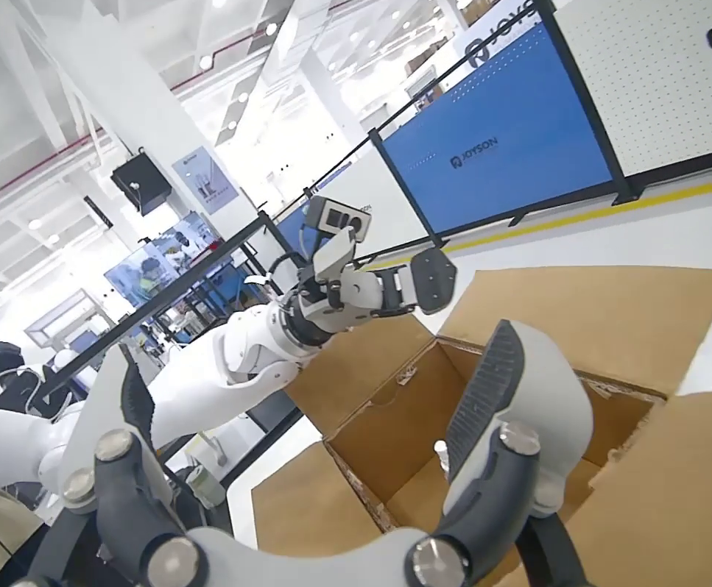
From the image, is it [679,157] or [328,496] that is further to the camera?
[679,157]

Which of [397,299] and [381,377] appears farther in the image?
[381,377]

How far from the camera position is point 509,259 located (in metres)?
2.279

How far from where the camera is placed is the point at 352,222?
392mm

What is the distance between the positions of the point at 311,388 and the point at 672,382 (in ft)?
1.483

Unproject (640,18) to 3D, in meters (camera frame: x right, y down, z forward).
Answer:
(1.261, -1.218, 1.584)

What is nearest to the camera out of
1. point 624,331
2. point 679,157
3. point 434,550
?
point 434,550

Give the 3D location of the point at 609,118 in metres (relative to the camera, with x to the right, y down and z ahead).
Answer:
(1.318, -0.908, 1.929)

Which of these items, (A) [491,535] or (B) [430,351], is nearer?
(A) [491,535]

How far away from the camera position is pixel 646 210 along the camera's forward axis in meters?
1.879

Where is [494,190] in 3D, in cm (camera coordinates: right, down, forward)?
(96.6, -70.5, 263.0)

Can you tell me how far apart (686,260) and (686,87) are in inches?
33.79

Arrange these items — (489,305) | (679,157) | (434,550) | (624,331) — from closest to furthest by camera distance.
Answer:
(434,550), (624,331), (489,305), (679,157)

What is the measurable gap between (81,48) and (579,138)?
4.631 meters

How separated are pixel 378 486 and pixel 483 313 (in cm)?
30.9

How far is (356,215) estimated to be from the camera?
39.3 cm

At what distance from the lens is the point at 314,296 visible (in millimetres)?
330

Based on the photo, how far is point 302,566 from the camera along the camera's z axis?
0.055 meters

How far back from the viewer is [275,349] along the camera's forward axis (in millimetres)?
381

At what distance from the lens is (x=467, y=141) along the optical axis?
2.496m

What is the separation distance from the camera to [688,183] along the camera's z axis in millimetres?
1832

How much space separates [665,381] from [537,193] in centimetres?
246.0

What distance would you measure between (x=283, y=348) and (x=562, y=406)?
32.3 centimetres
